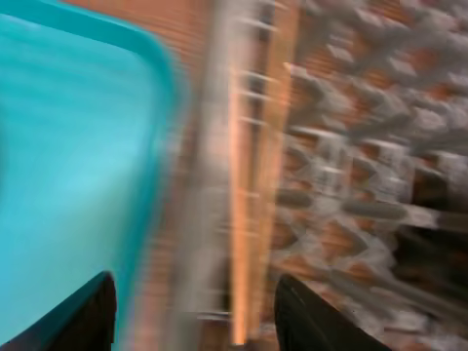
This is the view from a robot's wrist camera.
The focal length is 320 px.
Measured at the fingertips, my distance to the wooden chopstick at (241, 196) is 0.143 meters.
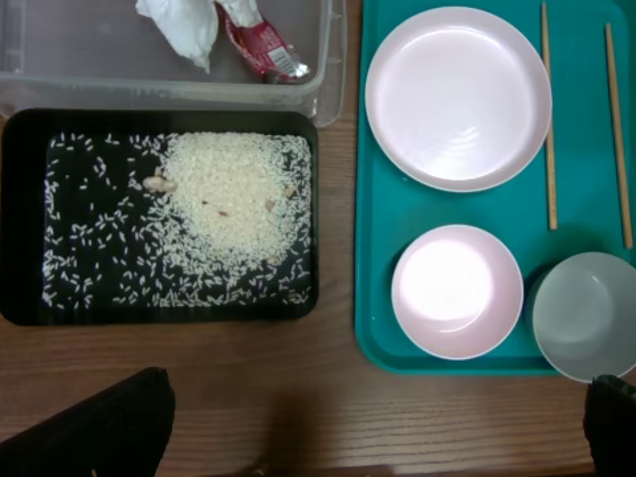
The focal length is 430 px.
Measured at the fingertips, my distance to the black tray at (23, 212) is 0.434 meters.
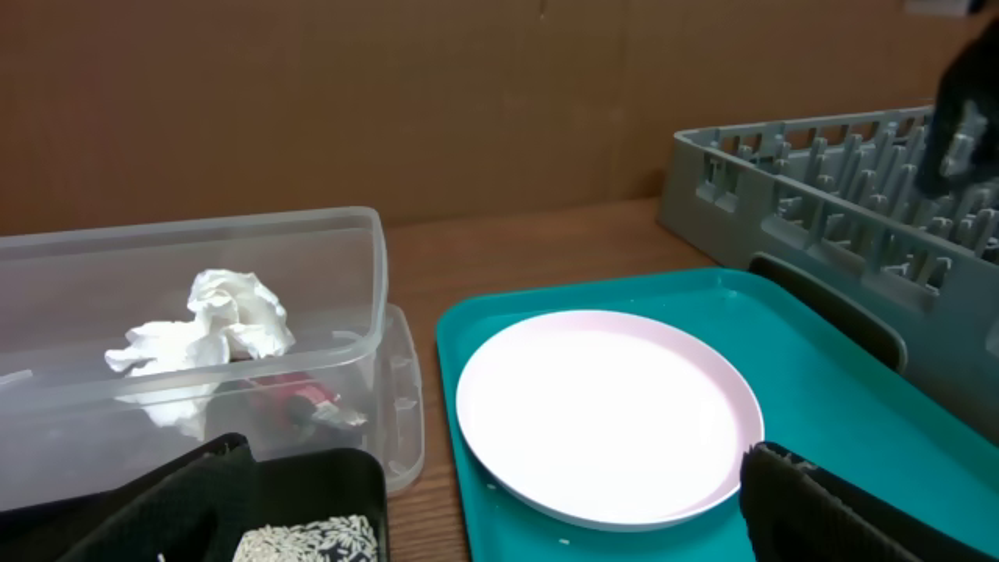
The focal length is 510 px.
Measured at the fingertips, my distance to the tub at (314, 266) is 0.328 meters.
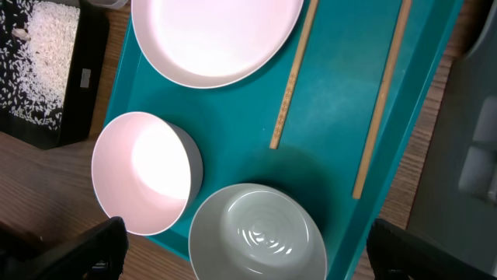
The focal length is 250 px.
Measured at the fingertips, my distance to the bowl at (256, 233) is 0.169 meters.
